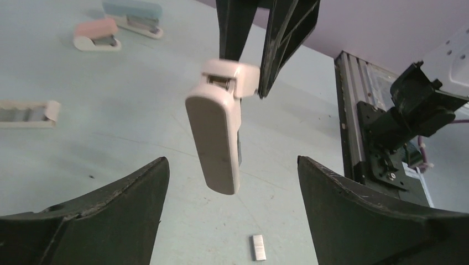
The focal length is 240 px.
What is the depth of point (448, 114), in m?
0.33
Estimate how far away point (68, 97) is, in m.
0.31
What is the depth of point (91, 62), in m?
0.36
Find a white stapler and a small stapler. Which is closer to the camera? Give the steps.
White stapler: pixel (228, 84), depth: about 13.6 cm
Small stapler: pixel (135, 15), depth: about 41.6 cm
Comparison: 13.6 < 41.6
Closer: white stapler
